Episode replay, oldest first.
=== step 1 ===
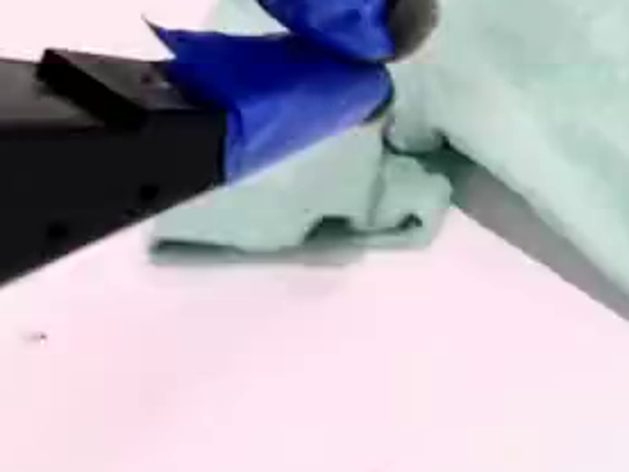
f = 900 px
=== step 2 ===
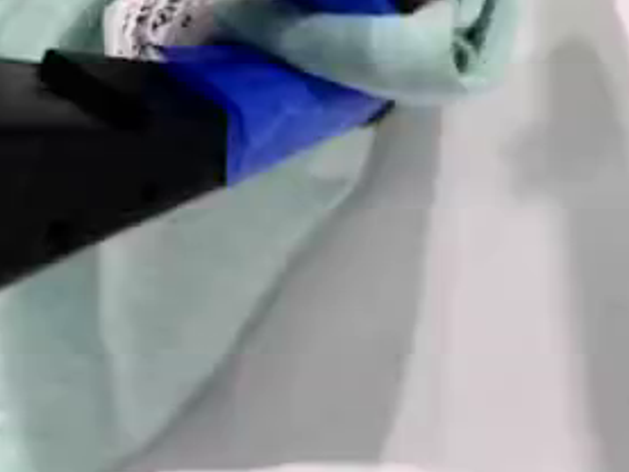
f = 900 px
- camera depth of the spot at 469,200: 17 cm.
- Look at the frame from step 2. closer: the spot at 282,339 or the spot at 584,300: The spot at 584,300.
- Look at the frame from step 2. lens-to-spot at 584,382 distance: 15 cm.
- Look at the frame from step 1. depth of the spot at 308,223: 16 cm.
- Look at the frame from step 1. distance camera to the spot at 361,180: 15 cm.
